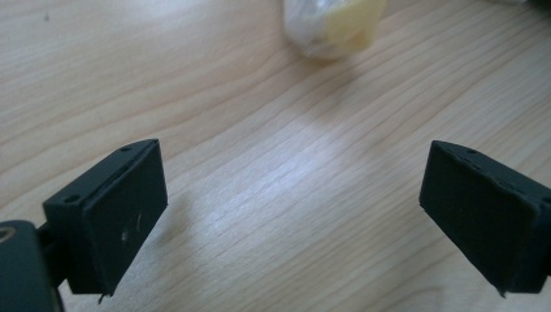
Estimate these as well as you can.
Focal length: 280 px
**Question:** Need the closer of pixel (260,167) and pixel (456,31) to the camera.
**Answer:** Going with pixel (260,167).

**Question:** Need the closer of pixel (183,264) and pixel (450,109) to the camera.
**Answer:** Going with pixel (183,264).

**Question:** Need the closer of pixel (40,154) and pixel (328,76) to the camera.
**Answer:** Going with pixel (40,154).

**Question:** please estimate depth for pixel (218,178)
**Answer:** Its depth is about 11.5cm.

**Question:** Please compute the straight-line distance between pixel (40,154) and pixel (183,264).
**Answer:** Around 7.6cm.

